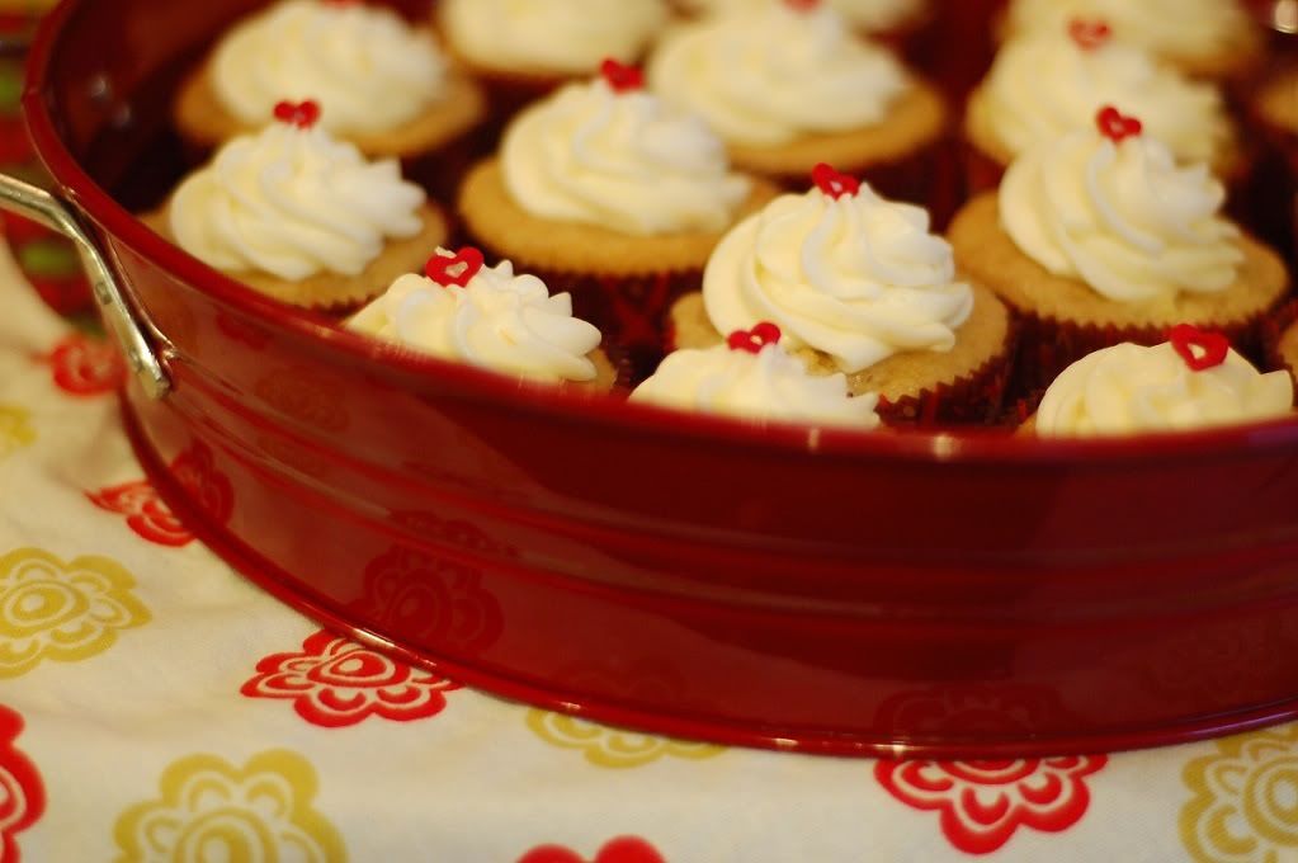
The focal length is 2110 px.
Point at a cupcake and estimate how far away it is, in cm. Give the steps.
Pixel: (858, 301)
Endpoints: (723, 241), (1006, 366)
Span in the image = √((1006 − 723)² + (366 − 241)²) = 309 px
Real span ≈ 6.3 cm
Distance = focal length × real span / span in the image = 2110 × 6.3 / 309 = 43.0 cm
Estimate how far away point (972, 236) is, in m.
0.485
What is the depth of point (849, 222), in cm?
43.0
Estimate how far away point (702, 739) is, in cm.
39.4
